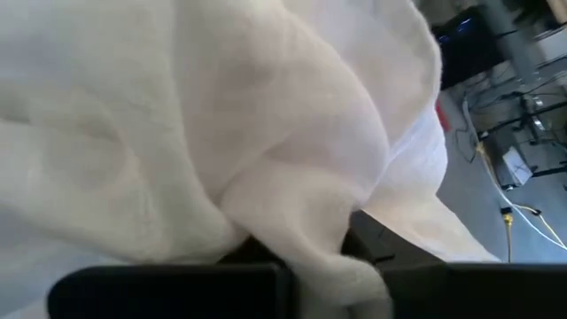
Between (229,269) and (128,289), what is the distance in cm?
1.2

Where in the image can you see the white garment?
[297, 239]

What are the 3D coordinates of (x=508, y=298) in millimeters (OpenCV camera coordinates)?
(28, 17, 35)

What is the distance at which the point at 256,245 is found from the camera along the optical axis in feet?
0.217

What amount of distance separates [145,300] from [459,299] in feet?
0.128

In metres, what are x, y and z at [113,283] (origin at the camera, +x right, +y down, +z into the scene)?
(-0.020, 0.015, 0.034)

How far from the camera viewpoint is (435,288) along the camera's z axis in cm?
4.0

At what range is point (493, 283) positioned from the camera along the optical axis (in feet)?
0.113

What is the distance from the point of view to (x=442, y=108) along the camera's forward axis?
8.815 ft

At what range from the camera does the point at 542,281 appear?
0.035 meters

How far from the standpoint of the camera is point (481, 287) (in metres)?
0.035

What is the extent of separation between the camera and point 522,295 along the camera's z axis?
3.5cm

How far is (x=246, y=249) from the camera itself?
2.54 inches
